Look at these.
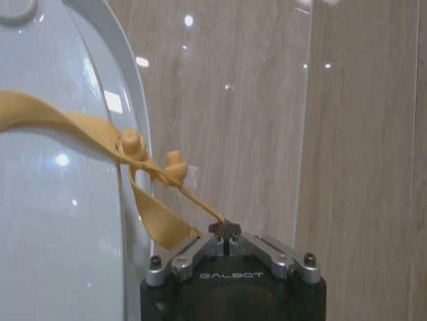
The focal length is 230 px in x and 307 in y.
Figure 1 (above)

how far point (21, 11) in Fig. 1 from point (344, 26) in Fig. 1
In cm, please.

That's roughly 56.0 centimeters.

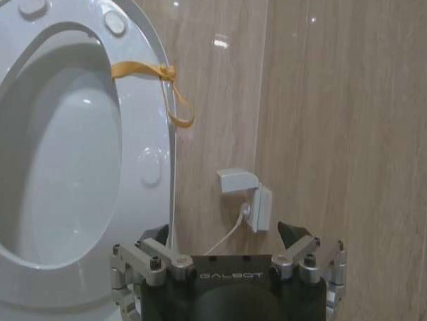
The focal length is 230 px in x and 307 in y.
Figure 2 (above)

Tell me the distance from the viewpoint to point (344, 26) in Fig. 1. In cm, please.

49.5 centimeters.

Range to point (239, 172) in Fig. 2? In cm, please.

It's roughly 69.4 centimeters from the lens.

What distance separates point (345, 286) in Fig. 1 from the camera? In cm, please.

Close to 39.4 centimeters.

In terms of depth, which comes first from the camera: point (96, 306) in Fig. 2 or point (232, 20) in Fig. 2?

Should be point (96, 306) in Fig. 2.

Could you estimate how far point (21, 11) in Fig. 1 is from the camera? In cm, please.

Approximately 14.1 centimeters.

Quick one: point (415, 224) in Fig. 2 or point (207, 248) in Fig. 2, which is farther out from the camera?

That would be point (207, 248) in Fig. 2.

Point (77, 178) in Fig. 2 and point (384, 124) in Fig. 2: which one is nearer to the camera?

That would be point (384, 124) in Fig. 2.

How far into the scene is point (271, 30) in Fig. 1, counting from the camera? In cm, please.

I'd say 54.5 centimeters.

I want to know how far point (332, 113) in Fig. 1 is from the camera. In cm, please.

Estimated at 49.4 centimeters.

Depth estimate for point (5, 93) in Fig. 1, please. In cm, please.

11.8 centimeters, roughly.

